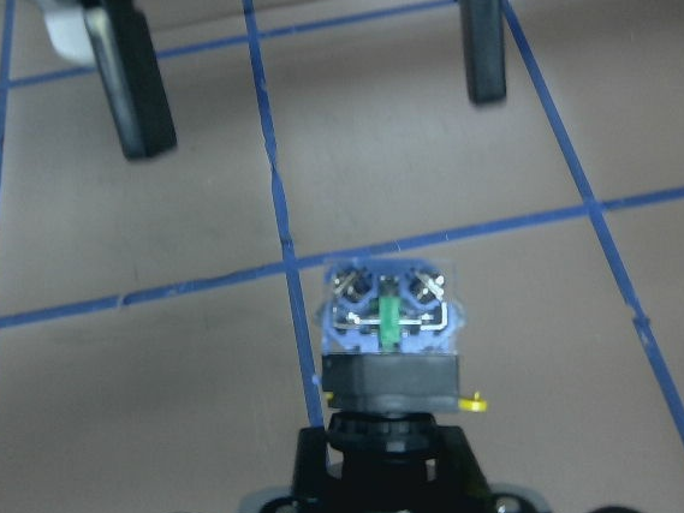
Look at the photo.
<question>camera to the surface at column 101, row 376 distance pls
Report lengths in inches. Tell me briefly.</question>
<answer>Approximately 15.8 inches.</answer>
<question>camera to the surface at column 403, row 58 distance pls
Report lengths in inches. Tell me briefly.</question>
<answer>Approximately 20.0 inches.</answer>
<question>camera to the surface at column 4, row 244 distance pls
Report lengths in inches. Tell me briefly.</question>
<answer>Approximately 17.7 inches.</answer>
<question>camera to the surface at column 52, row 418 distance pls
Report lengths in inches. Tell me briefly.</question>
<answer>Approximately 15.4 inches.</answer>
<question>camera to the surface at column 84, row 382 distance pls
Report lengths in inches. Tell me briefly.</question>
<answer>Approximately 15.8 inches.</answer>
<question>camera to the surface at column 366, row 103 distance pls
Report lengths in inches. Tell me briefly.</question>
<answer>Approximately 19.3 inches.</answer>
<question>Estimate depth: the surface at column 600, row 238. Report lengths in inches. Tell me briefly.</question>
<answer>Approximately 16.8 inches.</answer>
<question>The surface at column 52, row 418 is how far from the surface at column 84, row 382 (inches)? Tell me briefly.</question>
<answer>I get 1.2 inches.</answer>
